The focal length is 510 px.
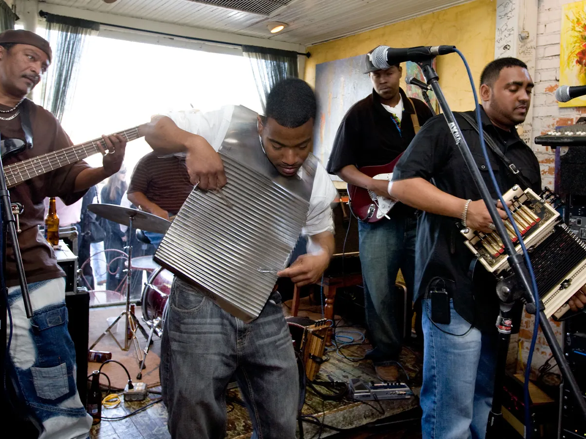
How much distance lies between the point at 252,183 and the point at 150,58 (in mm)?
6120

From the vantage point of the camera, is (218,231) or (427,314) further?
(427,314)

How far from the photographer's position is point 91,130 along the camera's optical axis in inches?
272

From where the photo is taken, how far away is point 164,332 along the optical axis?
6.46 feet

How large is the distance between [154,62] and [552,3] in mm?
5205

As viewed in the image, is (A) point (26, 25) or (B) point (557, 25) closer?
(B) point (557, 25)

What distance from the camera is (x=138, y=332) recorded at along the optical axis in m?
5.01

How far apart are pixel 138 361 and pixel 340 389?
166 centimetres

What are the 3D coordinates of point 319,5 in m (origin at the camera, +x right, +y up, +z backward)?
(0.32, 2.57, -6.17)

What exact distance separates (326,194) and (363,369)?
7.46ft

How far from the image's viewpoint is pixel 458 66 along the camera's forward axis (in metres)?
5.56

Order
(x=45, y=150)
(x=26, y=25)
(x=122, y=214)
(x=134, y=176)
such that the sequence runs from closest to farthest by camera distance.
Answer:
(x=45, y=150)
(x=122, y=214)
(x=134, y=176)
(x=26, y=25)

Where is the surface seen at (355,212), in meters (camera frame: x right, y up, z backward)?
(0.43, 0.05, -3.55)

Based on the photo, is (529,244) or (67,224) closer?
(529,244)

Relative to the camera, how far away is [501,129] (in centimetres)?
237

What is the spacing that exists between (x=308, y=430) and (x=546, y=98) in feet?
10.3

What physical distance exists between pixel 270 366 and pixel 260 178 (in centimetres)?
69

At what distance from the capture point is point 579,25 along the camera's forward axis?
12.4ft

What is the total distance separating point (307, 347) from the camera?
3.62 metres

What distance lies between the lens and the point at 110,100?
699 cm

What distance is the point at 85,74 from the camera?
672cm

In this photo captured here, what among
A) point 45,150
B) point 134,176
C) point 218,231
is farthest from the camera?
point 134,176

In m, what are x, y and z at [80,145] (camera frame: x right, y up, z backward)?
(-1.02, 0.36, -2.58)
